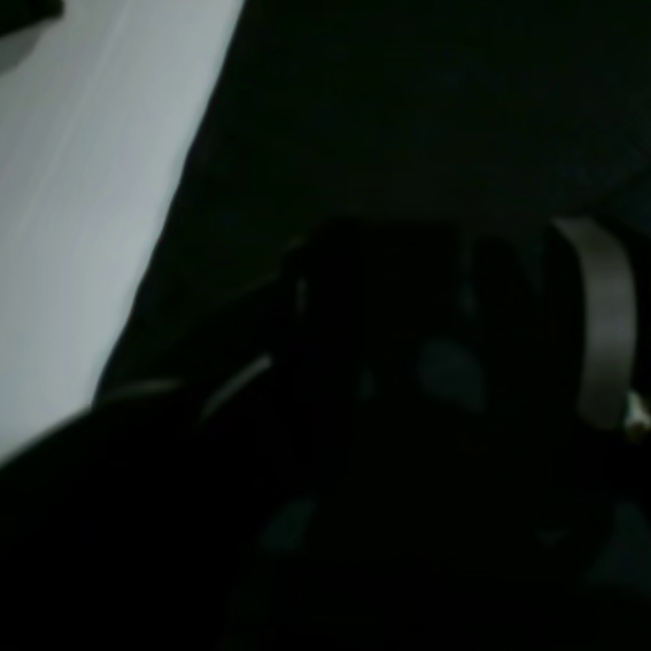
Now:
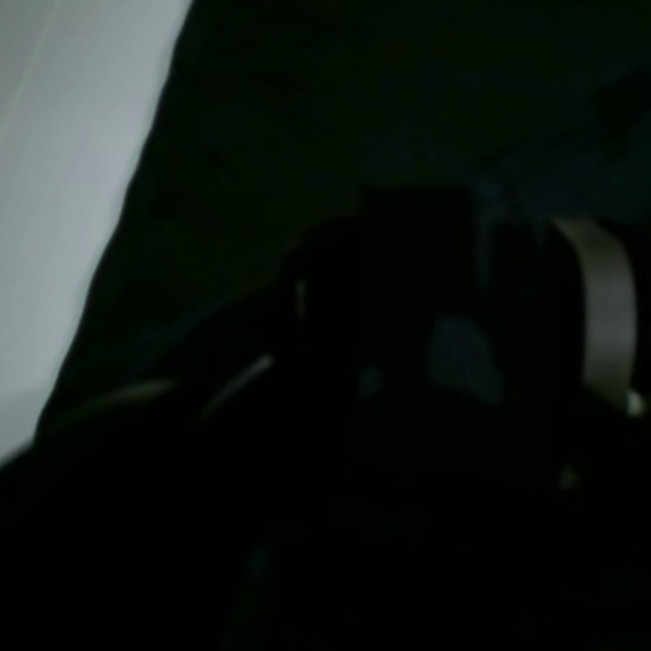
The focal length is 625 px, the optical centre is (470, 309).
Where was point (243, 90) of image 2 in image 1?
[249, 198]
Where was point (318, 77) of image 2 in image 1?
[317, 189]
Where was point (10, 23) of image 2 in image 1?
[30, 125]
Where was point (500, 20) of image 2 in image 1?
[481, 143]
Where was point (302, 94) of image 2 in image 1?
[303, 205]
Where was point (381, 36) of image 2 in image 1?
[375, 154]
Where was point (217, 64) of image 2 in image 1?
[225, 174]
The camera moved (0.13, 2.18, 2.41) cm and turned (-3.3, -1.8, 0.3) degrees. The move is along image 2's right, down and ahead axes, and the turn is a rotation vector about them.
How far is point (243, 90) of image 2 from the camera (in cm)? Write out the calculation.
Same point in image 1: (249, 198)
Lens distortion: small
With the camera's turn undone = (249, 198) rotated by (3.3, 1.8, -0.3) degrees = (268, 163)
Shift in y = 163 - 90 = 73 px
Pixels from centre = 163 - 309 = -146 px
Depth = (focal length × move down - pixels from centre × move ahead) / shift = (625 × 2.18 - (-146) × 2.41) / 73 = (1362.5 - (-351.86)) / 73 = 1714.36 / 73 = 23.5 cm
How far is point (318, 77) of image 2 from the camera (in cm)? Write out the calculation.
Same point in image 1: (317, 189)
Lens distortion: small
With the camera's turn undone = (317, 189) rotated by (3.3, 1.8, -0.3) degrees = (335, 153)
Shift in y = 153 - 77 = 76 px
Pixels from centre = 153 - 309 = -156 px
Depth = (focal length × move down - pixels from centre × move ahead) / shift = (625 × 2.18 - (-156) × 2.41) / 76 = (1362.5 - (-375.96)) / 76 = 1738.46 / 76 = 22.9 cm
